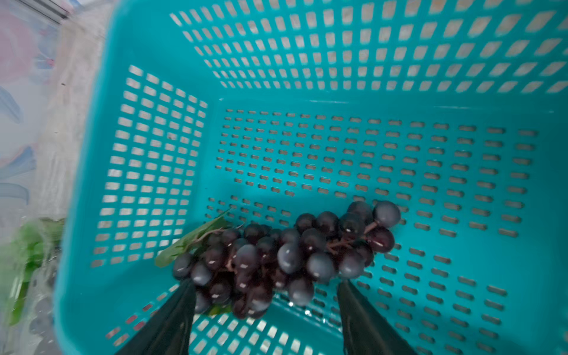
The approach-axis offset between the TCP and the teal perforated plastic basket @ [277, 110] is 0.148 metres.
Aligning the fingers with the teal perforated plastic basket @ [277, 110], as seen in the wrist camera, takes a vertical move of 0.054 metres up.
